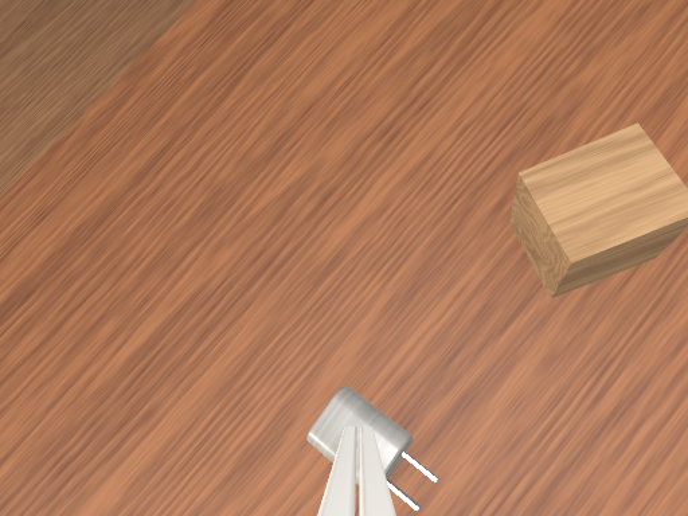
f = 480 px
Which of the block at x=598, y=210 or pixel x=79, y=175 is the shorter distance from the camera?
the block at x=598, y=210

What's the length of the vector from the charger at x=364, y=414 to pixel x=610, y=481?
9.7 cm

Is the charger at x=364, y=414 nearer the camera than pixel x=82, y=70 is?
yes

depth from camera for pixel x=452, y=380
21.0 cm

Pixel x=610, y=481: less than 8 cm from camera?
no

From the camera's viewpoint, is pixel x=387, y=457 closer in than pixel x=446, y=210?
yes

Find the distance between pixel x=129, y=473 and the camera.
23.1 cm

